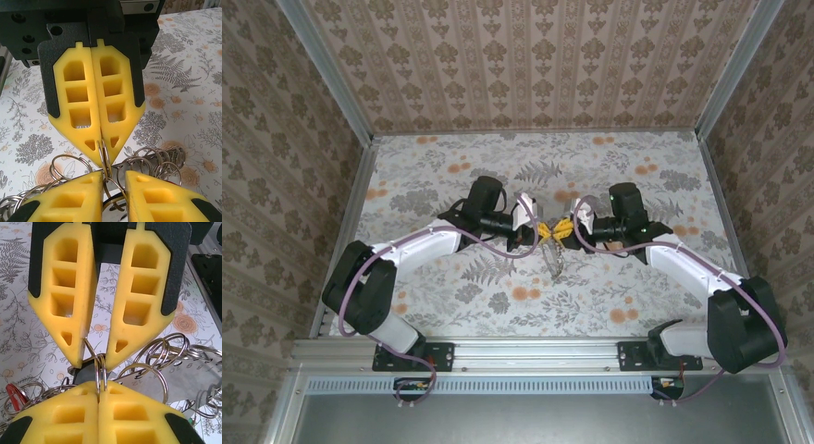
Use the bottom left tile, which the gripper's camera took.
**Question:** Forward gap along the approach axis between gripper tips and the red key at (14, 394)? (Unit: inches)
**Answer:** 4.4 inches.

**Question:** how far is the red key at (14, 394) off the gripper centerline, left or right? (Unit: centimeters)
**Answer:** 9.5 centimeters to the left.

